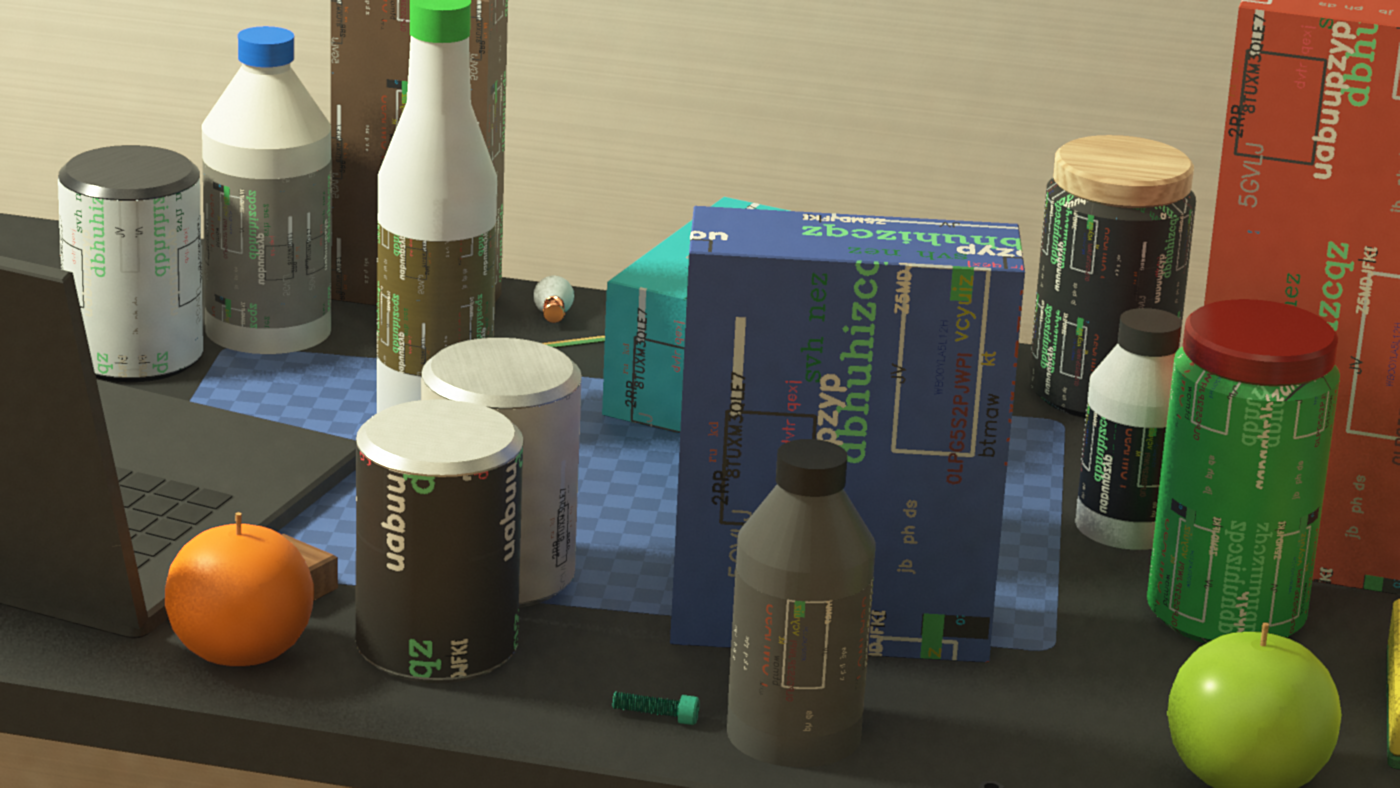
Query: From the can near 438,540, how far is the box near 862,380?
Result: approx. 20 cm
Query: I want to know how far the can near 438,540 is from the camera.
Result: approx. 147 cm
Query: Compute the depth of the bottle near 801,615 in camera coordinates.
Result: approx. 142 cm
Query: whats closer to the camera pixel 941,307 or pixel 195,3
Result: pixel 941,307
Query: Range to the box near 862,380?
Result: approx. 149 cm
